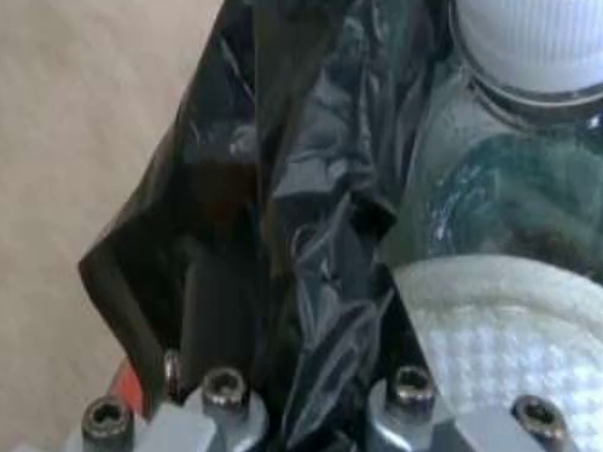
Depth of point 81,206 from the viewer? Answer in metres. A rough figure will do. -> 0.50 metres.
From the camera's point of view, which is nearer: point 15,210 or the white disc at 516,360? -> The white disc at 516,360.
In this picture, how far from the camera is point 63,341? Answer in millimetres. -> 452 millimetres.
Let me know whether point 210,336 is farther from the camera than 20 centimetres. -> No.
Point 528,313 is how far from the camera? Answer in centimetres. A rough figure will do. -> 11 centimetres.
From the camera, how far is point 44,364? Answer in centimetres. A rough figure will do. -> 44 centimetres.
